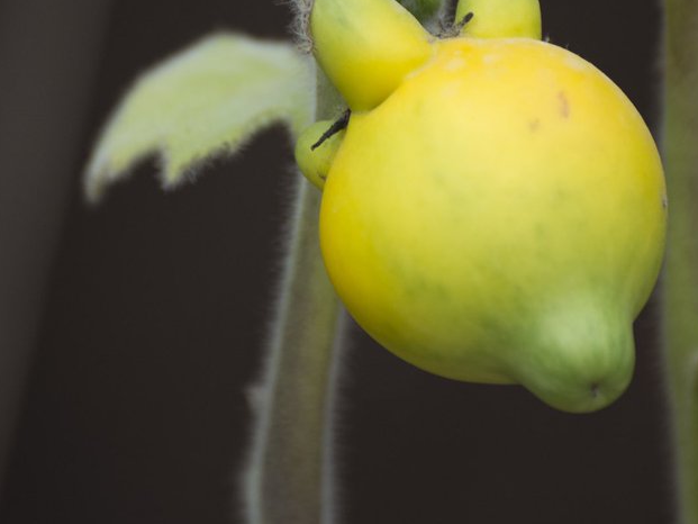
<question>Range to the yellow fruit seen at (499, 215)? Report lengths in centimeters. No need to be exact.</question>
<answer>approximately 26 centimeters</answer>
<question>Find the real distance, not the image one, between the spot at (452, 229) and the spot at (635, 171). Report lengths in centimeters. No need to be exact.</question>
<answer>approximately 3 centimeters</answer>
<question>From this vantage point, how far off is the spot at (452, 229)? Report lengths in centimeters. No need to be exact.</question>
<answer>approximately 26 centimeters</answer>
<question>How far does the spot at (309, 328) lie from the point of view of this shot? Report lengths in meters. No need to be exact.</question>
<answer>approximately 0.36 meters</answer>
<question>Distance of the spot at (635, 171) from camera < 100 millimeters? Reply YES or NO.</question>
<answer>NO</answer>
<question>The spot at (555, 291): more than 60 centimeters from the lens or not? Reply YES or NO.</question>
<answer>NO</answer>
